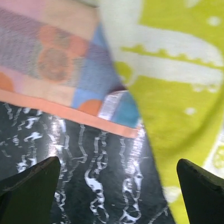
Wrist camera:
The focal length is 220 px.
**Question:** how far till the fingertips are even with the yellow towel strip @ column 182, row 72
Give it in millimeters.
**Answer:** 115 mm

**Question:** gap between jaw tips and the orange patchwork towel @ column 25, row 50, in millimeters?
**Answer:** 176 mm

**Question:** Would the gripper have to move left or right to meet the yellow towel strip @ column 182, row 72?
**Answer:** right

